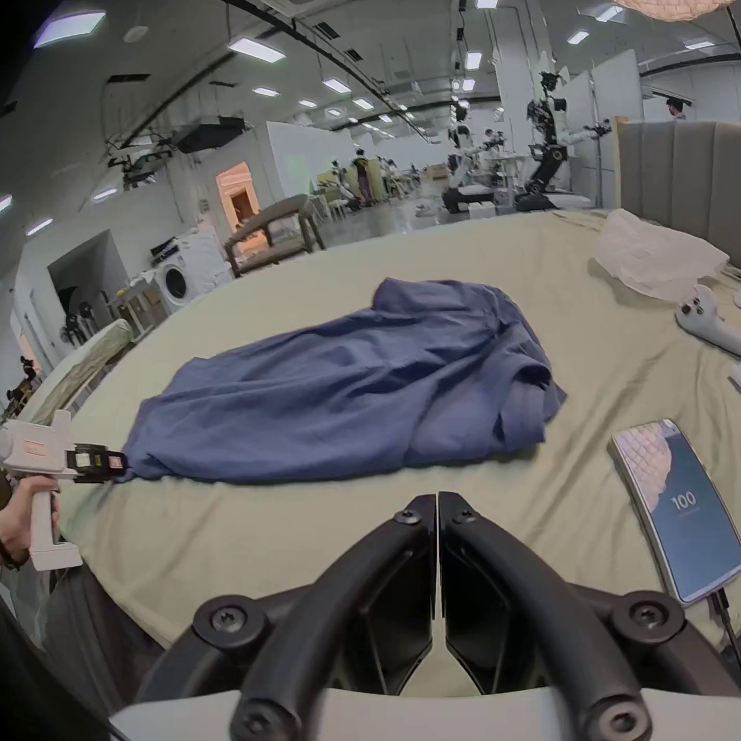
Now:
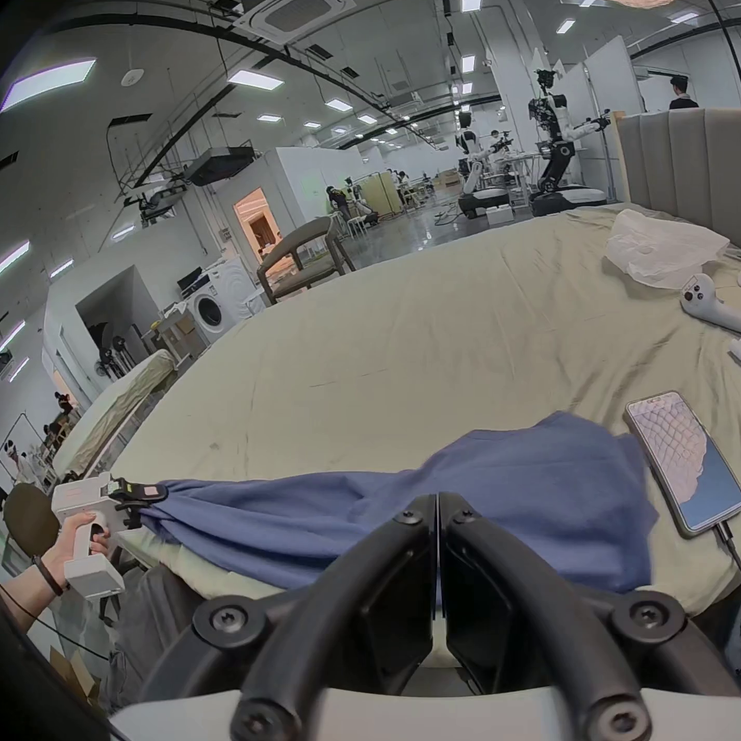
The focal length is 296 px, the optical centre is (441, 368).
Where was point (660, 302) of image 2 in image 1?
[652, 313]
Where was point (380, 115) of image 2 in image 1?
[377, 101]
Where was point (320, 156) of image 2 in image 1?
[310, 135]
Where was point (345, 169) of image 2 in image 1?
[333, 151]
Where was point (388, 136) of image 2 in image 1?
[382, 124]
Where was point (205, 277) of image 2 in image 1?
[175, 247]
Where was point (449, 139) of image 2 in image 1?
[442, 133]
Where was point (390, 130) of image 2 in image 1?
[384, 118]
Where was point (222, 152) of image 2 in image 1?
[213, 121]
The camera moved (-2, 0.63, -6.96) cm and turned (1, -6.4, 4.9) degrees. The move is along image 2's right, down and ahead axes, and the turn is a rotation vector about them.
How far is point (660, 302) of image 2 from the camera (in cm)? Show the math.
Match in image 1: (652, 313)
Lens distortion: too large to triangulate
Depth ≈ 39.4 cm
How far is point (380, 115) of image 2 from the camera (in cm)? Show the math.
Match in image 1: (377, 101)
Lens distortion: too large to triangulate
Depth ≈ 581.4 cm
